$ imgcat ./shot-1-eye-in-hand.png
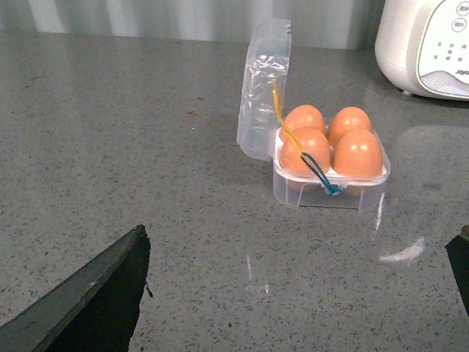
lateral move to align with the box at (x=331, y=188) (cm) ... right 4.4
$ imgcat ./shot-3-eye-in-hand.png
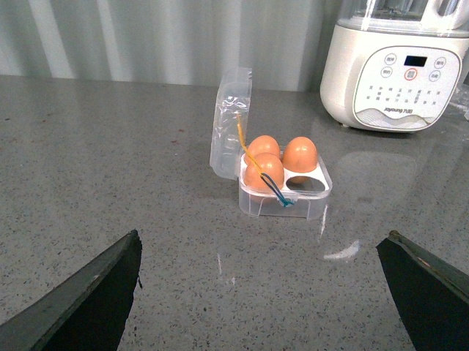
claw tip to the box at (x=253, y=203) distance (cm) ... 20.9
